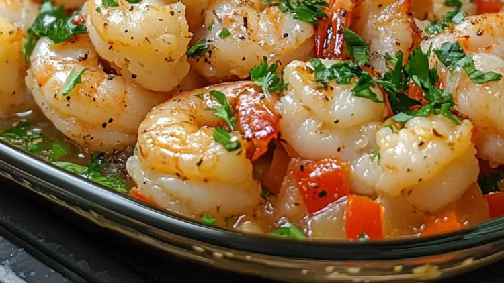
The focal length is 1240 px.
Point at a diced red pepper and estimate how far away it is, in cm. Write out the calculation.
Position in the image: (321, 182)
Opposite edges: (302, 198), (341, 166)
Apparent size = sqrt((341 - 302)^2 + (198 - 166)^2) = 50 px
Physical size ≈ 1.5 cm
Depth = focal length * physical size / apparent size = 1240 * 1.5 / 50 = 37.2 cm
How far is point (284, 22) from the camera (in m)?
0.393
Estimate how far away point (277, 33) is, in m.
0.391
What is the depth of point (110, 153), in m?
0.395
